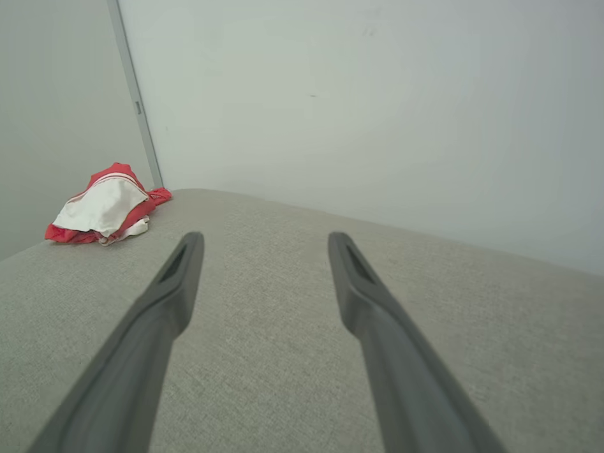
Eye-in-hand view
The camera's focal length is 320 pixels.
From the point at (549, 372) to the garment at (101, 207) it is 19.8 inches.
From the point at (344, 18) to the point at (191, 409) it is 23.1 inches.
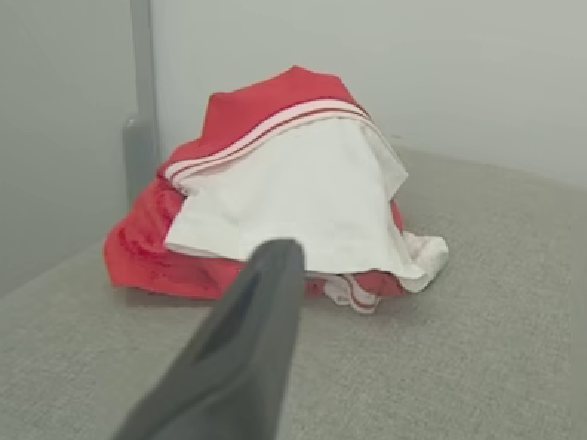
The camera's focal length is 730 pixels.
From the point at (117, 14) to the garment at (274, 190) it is 22.5 inches.
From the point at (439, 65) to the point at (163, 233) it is 17.0 inches.
